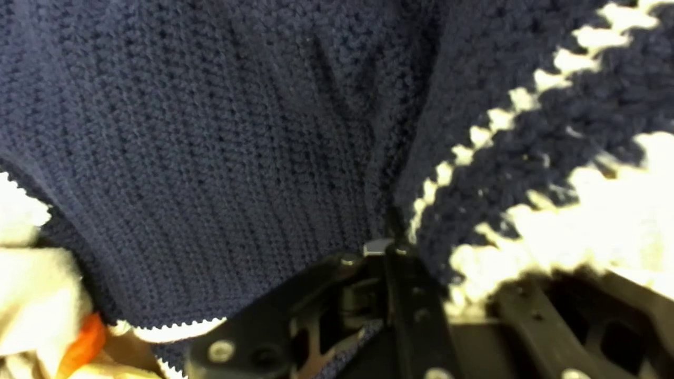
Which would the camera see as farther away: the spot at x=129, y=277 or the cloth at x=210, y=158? spot at x=129, y=277
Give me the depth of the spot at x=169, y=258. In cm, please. 30.6
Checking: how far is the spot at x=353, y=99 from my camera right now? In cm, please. 24.8
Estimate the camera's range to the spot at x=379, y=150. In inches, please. 10.4
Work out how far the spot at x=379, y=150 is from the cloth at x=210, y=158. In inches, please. 4.5
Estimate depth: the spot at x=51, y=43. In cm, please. 23.4
